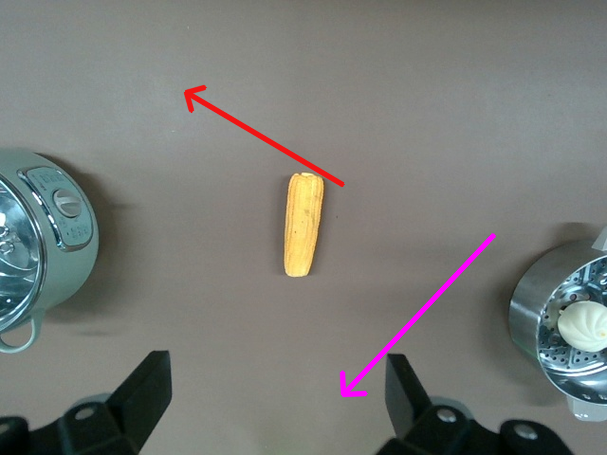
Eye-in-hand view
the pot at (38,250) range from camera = 45 cm
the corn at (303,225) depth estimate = 53 cm
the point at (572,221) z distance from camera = 57 cm
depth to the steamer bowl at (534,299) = 53 cm
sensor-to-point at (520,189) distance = 56 cm
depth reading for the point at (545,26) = 52 cm
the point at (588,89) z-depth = 53 cm
